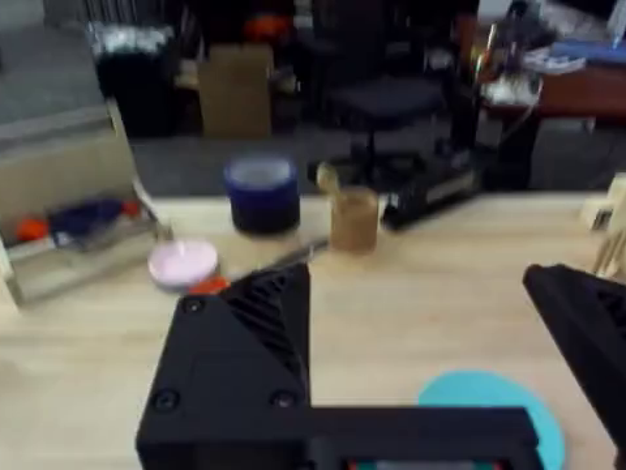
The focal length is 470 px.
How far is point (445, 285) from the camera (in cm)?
54.2
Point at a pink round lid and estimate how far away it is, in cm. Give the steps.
Location: (185, 259)
Edges: (149, 263), (217, 263)
Span in pixels = 217 - 149 = 68 px
True span: about 7.9 cm
Depth = focal length * true span / span in pixels = 470 * 7.9 / 68 = 54.6 cm
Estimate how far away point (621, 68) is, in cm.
166.2
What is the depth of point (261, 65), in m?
3.01
